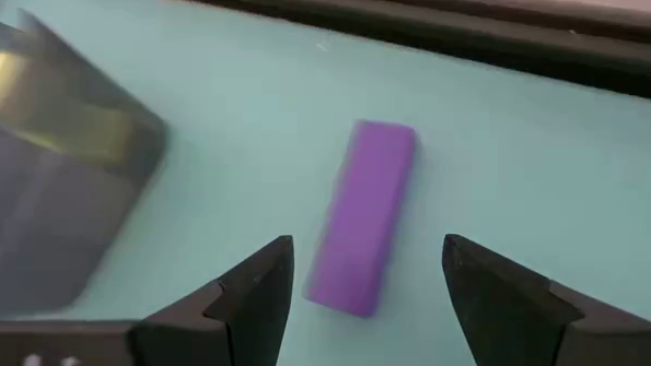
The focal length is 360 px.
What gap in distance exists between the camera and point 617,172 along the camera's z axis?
11.8cm

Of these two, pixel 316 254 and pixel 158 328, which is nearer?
pixel 158 328

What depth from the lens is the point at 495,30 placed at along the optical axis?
0.134 metres

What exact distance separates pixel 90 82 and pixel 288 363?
136mm

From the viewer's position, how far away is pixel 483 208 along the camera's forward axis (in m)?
0.130

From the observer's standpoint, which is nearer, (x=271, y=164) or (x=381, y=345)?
(x=381, y=345)

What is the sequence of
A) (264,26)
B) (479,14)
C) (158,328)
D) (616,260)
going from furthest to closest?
(264,26)
(479,14)
(616,260)
(158,328)

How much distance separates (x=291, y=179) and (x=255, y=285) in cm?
9.5

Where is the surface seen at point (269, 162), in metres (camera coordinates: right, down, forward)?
(-0.027, -0.010, 0.170)

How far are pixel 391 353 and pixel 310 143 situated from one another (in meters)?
0.095

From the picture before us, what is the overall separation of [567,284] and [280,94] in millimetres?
146

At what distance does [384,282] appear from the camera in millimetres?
135

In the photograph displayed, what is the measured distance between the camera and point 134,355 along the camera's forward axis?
1.40 inches

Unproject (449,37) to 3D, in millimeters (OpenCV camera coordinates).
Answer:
(51, -61, 146)

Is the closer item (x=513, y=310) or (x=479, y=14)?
(x=513, y=310)

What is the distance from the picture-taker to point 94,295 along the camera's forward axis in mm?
181

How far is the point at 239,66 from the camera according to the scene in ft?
0.648

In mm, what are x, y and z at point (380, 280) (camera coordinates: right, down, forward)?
(20, 35, 125)

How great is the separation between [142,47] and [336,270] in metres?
0.202

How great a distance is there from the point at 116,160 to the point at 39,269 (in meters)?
0.055

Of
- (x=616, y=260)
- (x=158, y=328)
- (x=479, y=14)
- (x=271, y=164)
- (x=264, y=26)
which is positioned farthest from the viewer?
(x=264, y=26)

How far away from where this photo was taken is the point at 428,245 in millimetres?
133

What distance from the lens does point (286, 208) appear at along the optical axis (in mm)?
160
